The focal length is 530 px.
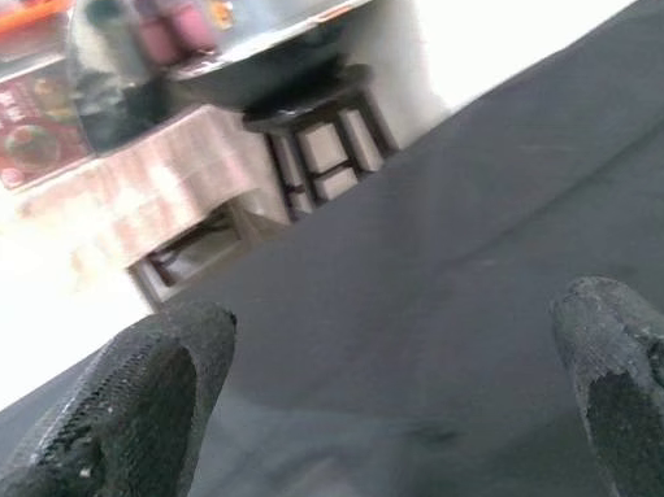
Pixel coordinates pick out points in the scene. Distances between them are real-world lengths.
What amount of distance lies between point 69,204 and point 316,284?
0.84m

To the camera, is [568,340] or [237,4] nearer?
[568,340]

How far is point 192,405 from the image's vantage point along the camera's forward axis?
0.263ft

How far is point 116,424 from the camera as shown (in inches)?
2.48

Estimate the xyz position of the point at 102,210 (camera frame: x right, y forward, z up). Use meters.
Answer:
(-0.437, 1.018, 0.071)

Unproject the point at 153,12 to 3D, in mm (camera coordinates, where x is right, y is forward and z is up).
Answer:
(-331, 997, 440)

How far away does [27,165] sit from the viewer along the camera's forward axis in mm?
1013

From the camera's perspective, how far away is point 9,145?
999 mm

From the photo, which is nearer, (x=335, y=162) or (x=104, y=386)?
(x=104, y=386)

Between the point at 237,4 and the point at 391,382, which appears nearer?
the point at 391,382

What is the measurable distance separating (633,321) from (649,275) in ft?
0.54

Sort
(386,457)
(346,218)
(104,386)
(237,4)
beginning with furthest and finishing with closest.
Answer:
1. (237,4)
2. (346,218)
3. (386,457)
4. (104,386)

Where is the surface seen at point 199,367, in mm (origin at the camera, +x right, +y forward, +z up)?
(-20, 82, -19)

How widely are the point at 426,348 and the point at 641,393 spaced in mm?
158

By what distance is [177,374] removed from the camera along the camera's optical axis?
76 mm

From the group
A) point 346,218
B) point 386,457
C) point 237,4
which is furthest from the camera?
point 237,4

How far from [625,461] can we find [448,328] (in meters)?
0.16

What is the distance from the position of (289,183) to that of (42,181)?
1.541 feet

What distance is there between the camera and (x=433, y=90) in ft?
3.21

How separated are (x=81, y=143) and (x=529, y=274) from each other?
3.261 feet

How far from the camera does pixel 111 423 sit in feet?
0.21

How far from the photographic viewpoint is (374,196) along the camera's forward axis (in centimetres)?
37.9

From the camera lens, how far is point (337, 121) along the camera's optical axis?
0.87 metres
